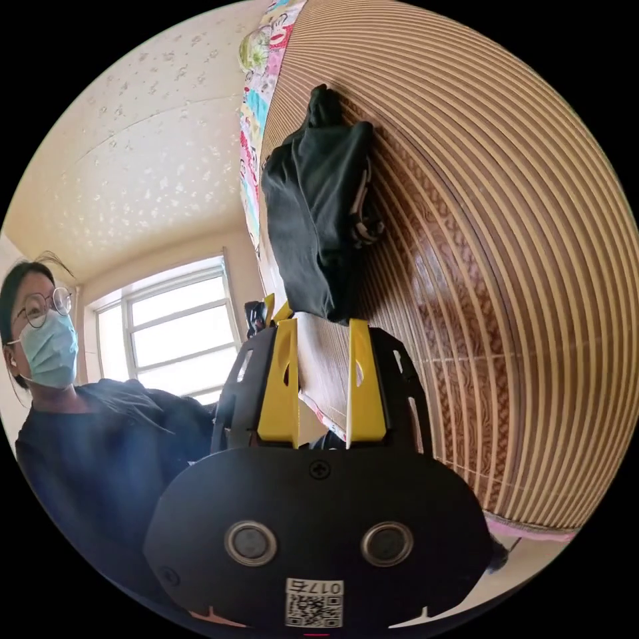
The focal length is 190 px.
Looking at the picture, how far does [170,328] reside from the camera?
4.984ft

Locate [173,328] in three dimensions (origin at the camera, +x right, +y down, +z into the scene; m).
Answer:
(-1.470, 0.024, 1.531)

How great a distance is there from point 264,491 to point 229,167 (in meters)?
1.59

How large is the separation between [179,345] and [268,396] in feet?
6.58

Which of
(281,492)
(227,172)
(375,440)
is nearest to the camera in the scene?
(281,492)

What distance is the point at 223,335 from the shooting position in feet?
5.48

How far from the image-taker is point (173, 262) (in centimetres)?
141.7

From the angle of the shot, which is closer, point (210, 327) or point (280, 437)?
point (280, 437)

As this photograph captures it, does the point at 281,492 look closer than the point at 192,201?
Yes

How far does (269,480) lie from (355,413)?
39 millimetres

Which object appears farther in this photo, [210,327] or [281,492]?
[210,327]

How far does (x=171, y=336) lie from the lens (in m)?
1.51

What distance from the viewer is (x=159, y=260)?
1.36 m

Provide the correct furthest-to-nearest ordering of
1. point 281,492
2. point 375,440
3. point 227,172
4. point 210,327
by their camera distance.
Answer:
point 210,327
point 227,172
point 375,440
point 281,492

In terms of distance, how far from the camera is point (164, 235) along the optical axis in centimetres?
125.4

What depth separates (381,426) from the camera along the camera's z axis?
2.42 inches

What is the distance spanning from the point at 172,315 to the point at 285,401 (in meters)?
2.09

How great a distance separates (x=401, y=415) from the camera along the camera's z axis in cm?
6.4

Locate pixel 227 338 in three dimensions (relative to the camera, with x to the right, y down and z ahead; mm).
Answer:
(-902, 119, 1676)

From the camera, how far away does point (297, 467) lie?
0.04m

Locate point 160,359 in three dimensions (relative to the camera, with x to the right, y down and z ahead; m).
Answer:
(-1.596, 0.335, 1.447)

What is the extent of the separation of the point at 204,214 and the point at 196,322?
101.3cm

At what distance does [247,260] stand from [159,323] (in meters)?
1.12
